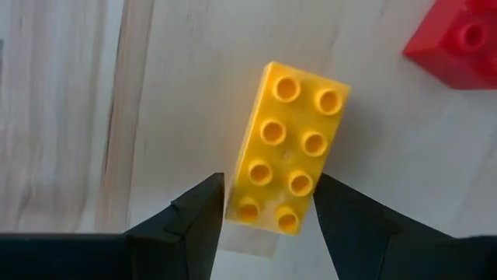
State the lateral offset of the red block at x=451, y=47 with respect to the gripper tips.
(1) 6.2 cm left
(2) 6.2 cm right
2
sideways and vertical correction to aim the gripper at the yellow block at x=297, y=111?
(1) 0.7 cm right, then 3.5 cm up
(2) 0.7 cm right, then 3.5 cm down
1
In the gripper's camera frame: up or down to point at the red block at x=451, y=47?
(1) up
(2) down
1
